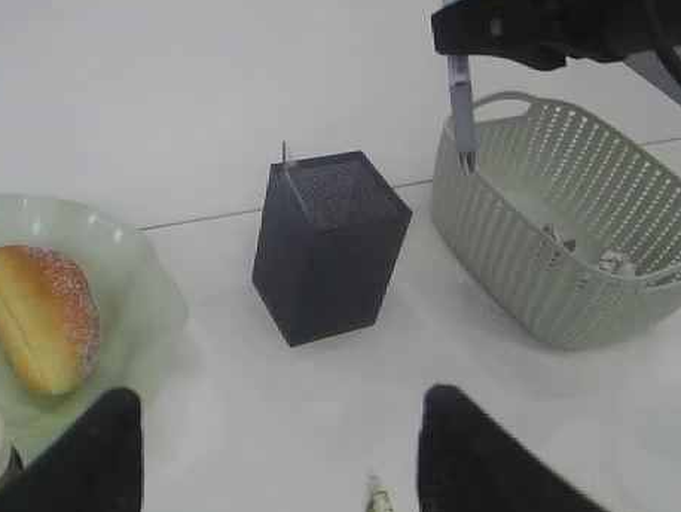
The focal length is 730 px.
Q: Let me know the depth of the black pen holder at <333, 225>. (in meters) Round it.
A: It's 0.44 m away.
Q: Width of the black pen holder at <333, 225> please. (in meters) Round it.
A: Maybe 0.09 m.
